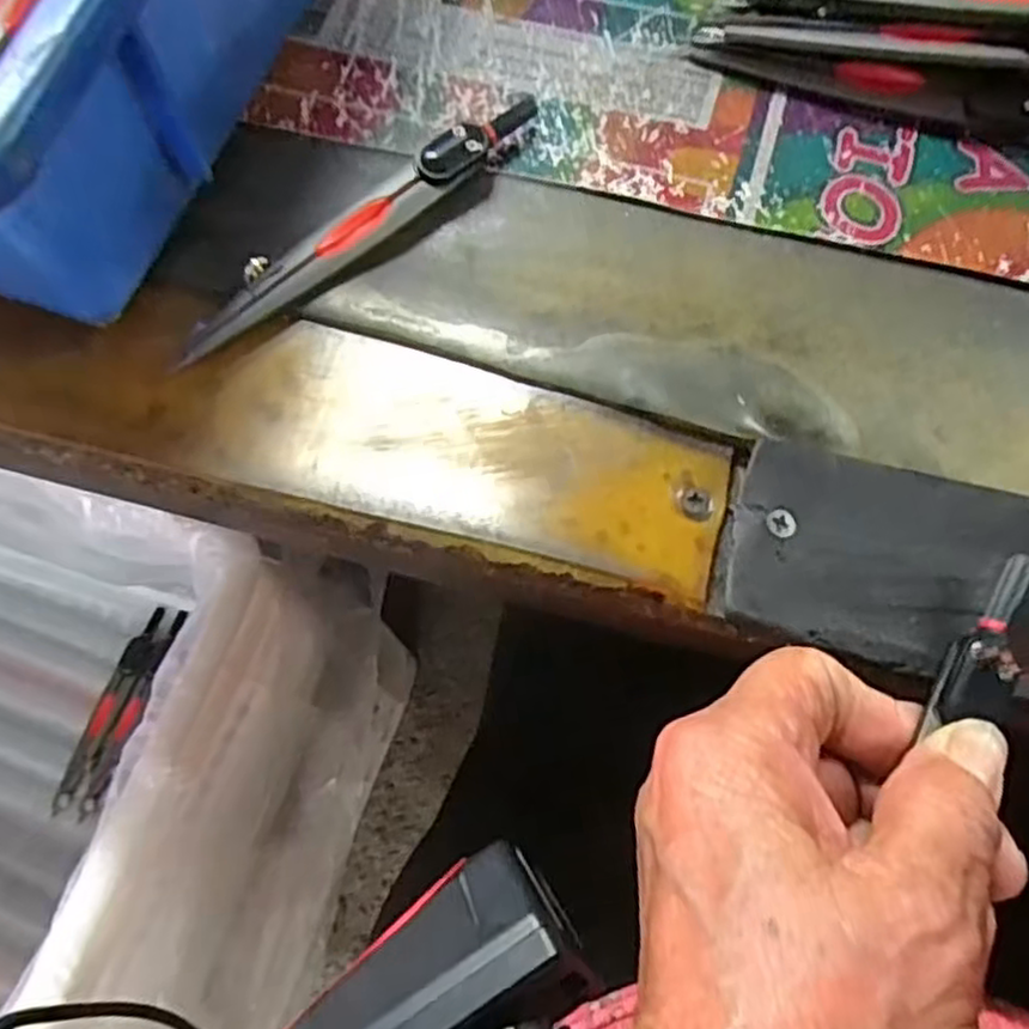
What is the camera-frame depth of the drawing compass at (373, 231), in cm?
23.9
